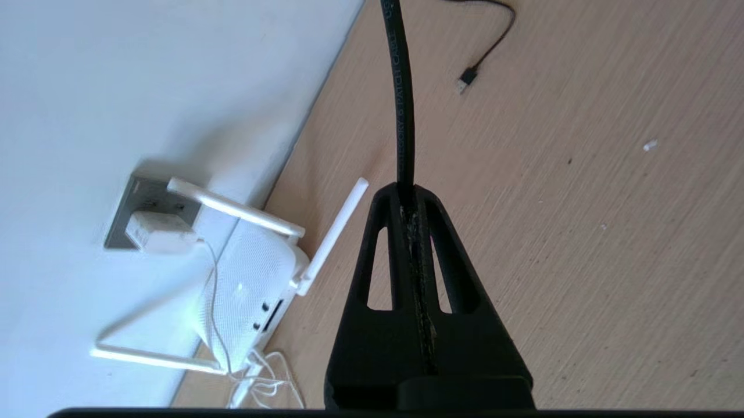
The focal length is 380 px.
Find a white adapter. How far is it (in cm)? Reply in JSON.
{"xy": [154, 233], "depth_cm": 38.6}
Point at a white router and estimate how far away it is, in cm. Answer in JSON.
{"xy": [244, 290], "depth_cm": 48.2}
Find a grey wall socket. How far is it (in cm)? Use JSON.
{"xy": [124, 215], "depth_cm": 39.1}
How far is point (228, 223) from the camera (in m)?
0.501
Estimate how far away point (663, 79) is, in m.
0.326
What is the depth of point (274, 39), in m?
0.428
